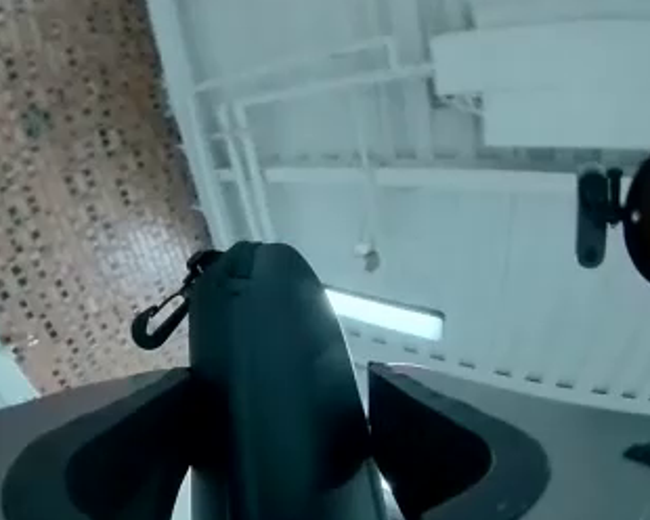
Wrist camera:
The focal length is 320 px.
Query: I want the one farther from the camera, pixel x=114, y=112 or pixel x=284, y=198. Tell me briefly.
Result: Pixel x=284, y=198 is further away.
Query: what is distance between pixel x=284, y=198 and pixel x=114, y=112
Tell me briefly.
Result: My estimate is 1.39 m.
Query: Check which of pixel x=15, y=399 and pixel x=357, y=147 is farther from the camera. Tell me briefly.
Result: It's pixel x=357, y=147.
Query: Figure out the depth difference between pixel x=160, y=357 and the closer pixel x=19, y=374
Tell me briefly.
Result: Just about 0.90 m.
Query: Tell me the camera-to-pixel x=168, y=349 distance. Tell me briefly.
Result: Looks like 2.27 m.
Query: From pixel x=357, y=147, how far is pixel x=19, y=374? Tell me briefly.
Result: ~2.47 m
